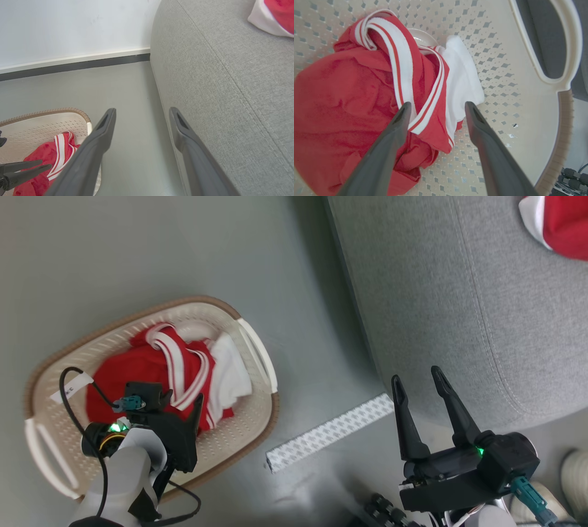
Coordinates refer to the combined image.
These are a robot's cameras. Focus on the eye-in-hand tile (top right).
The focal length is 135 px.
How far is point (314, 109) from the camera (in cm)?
14.5
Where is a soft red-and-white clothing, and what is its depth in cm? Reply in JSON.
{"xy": [342, 101], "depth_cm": 15.2}
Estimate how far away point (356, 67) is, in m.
0.15
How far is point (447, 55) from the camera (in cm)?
15.7
